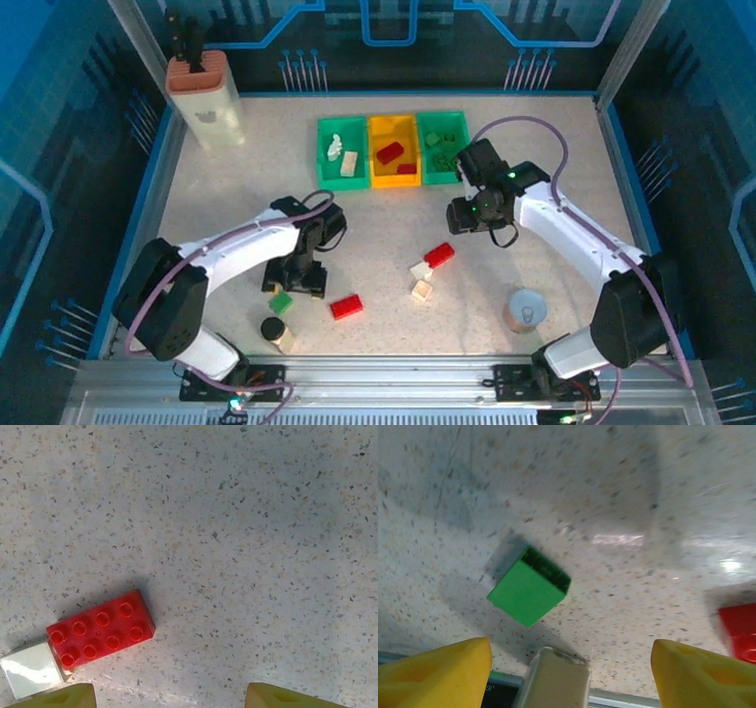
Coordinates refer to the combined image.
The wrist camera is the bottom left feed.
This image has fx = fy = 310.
Q: How much farther forward along the gripper's pointing direction is the red brick at <101, 631> than the fingertips? (Unit: mm) Reply in plain English.
A: 96 mm in the pointing direction.
Q: Should the TCP slide left or right to align with the red brick at <101, 631>? Reply in plain English.
A: For the red brick at <101, 631>, it's left.
Q: What's the spacing between the jaw tips and the cream brick at <31, 667>? (Unit: mm) Reply in plain English.
A: roughly 149 mm
